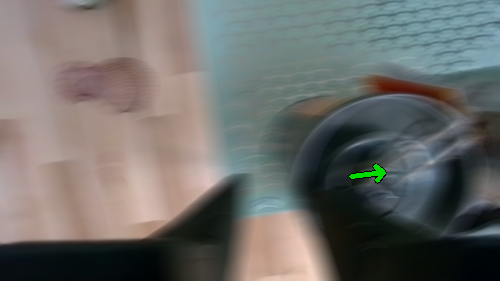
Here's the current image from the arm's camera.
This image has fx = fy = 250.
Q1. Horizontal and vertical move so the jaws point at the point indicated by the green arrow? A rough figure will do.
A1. The offset is 4 cm to the right and 1 cm up.

